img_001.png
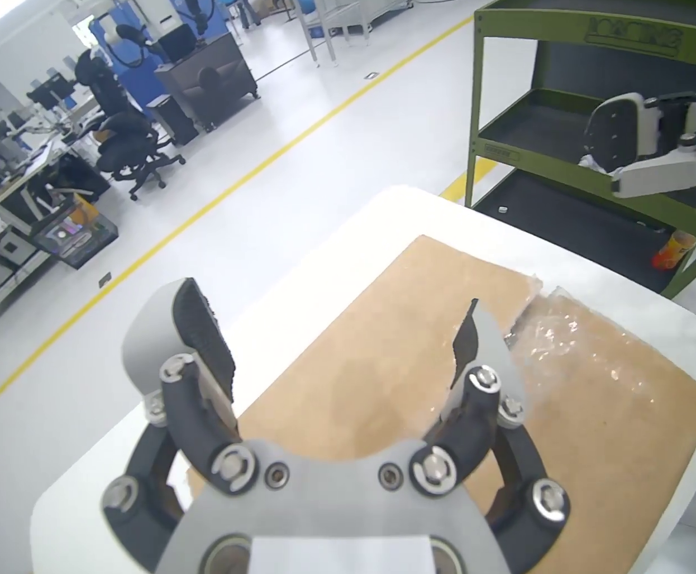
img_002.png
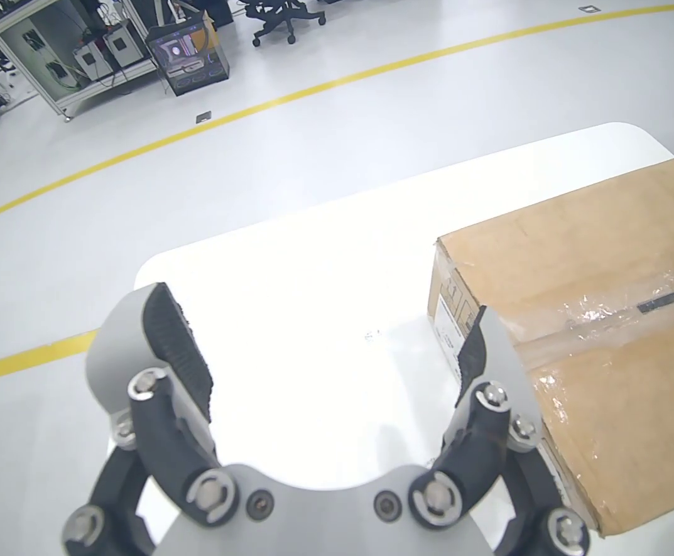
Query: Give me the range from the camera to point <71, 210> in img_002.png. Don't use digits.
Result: six feet
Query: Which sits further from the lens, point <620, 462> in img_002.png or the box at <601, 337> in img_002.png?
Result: the box at <601, 337> in img_002.png
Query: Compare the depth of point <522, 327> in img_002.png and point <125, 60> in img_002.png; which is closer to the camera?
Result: point <522, 327> in img_002.png
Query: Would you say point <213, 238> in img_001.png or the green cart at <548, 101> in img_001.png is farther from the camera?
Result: point <213, 238> in img_001.png
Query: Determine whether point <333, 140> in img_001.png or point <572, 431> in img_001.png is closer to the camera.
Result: point <572, 431> in img_001.png
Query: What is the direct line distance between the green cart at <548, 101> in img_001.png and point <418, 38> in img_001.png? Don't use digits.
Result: eight feet
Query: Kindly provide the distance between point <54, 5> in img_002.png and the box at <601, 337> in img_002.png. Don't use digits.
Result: thirteen feet
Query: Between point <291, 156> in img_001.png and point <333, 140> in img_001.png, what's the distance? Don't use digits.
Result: one foot
